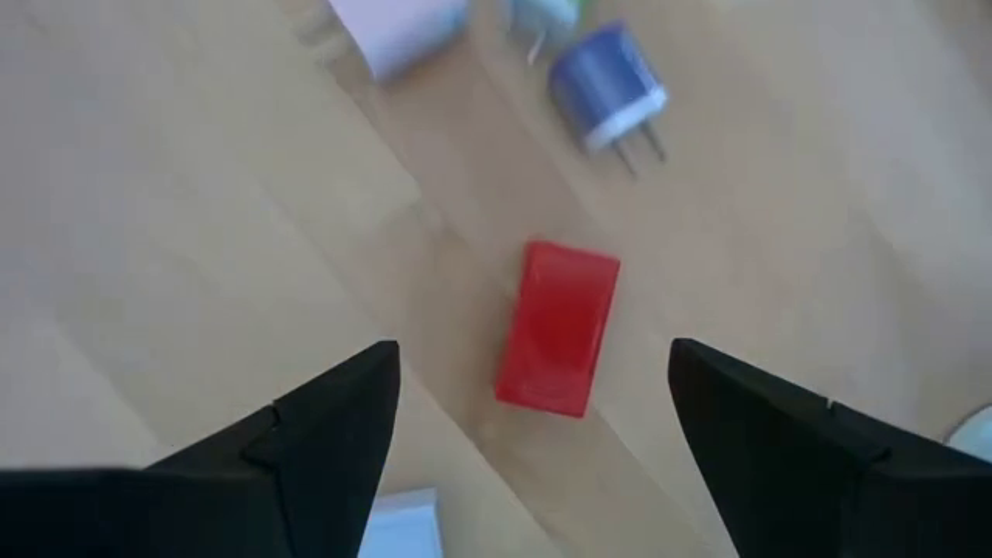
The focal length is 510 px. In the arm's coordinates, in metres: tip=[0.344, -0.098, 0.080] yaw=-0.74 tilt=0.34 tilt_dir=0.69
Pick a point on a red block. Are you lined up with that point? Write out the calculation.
Red block: at (555, 326)
Spot straight below the gripper: (511, 321)
Offset right in the picture ≈ 0.017 m
Offset up in the picture ≈ -0.002 m
Picture right, in the arm's axes = (cos(yaw), sin(yaw)) = (cos(-0.74), sin(-0.74)) = (0.738, -0.674)
Picture up, in the arm's axes = (-sin(yaw), cos(yaw)) = (0.674, 0.738)
Move = offset right * picture right + offset up * picture up = 0.017 * (0.738, -0.674) + (-0.002) * (0.674, 0.738) = (0.011, -0.013) m
Goal = tip + move = (0.344, -0.098) + (0.011, -0.013) = (0.355, -0.111) m
Length of the move = sqrt(0.011^2 + (-0.013)^2) = 0.017 m
Lined up (within 0.02 m)? 0.017 < 0.02, so yes
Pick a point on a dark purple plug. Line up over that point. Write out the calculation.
Dark purple plug: at (608, 81)
Spot straight below the gripper: (511, 321)
Offset right in the picture ≈ 0.032 m
Offset up in the picture ≈ 0.085 m
Picture right, in the arm's axes = (cos(yaw), sin(yaw)) = (cos(-0.74), sin(-0.74)) = (0.738, -0.674)
Picture up, in the arm's axes = (-sin(yaw), cos(yaw)) = (0.674, 0.738)
Move = offset right * picture right + offset up * picture up = 0.032 * (0.738, -0.674) + 0.085 * (0.674, 0.738) = (0.081, 0.041) m
Goal = tip + move = (0.344, -0.098) + (0.081, 0.041) = (0.425, -0.057) m
Length of the move = sqrt(0.081^2 + 0.041^2) = 0.091 m
Already lined up (within 0.02 m)? 0.091 >= 0.02, so no
